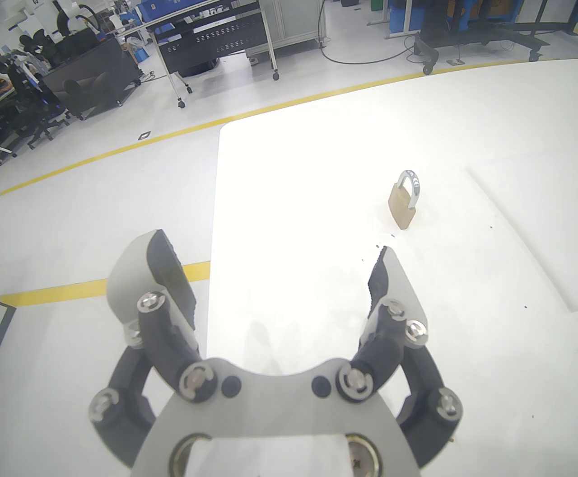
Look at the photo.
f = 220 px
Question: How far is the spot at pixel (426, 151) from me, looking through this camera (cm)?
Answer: 30.9 cm

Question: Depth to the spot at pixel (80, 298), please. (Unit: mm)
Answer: 1187 mm

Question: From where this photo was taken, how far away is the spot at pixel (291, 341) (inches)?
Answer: 8.4 in

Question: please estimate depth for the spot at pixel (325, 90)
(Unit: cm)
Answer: 187.2 cm

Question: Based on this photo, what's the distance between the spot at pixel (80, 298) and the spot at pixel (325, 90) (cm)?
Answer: 238.0 cm

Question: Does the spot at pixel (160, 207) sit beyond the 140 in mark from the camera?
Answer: nope

